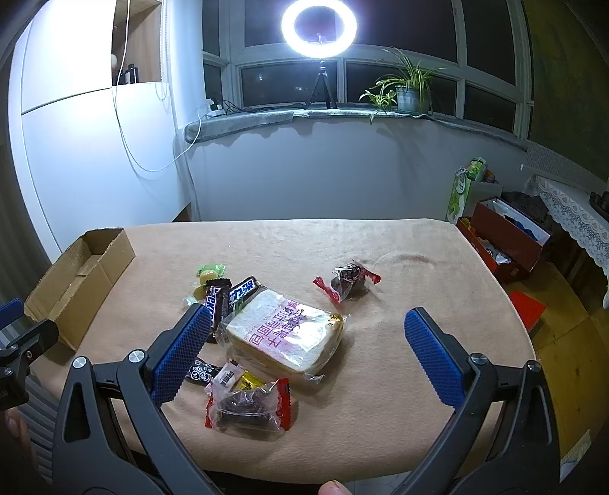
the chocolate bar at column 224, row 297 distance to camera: 26.9 centimetres
